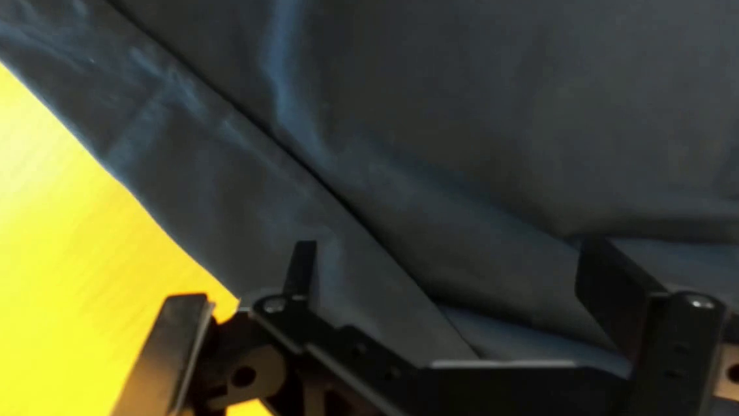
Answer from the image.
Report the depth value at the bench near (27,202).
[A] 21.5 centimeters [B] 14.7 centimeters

A

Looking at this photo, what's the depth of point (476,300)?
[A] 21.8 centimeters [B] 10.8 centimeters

A

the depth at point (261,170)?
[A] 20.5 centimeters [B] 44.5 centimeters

A

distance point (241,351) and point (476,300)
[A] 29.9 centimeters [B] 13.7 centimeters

B

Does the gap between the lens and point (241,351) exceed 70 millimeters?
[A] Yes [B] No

A

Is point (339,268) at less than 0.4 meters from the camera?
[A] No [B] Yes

B

